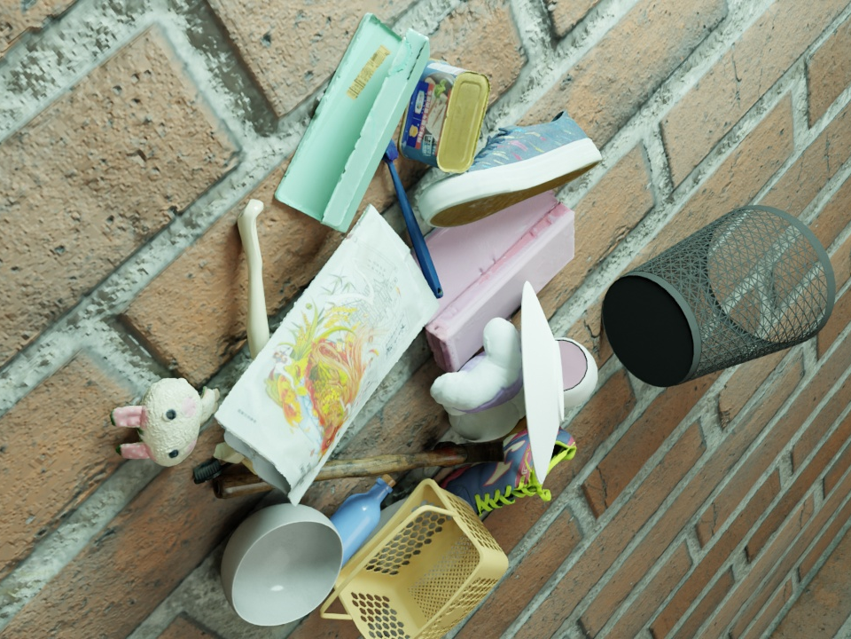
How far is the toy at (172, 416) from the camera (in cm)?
74.2
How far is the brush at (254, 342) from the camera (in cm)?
76.1
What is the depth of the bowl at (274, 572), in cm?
88.2
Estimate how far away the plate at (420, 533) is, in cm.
103.9
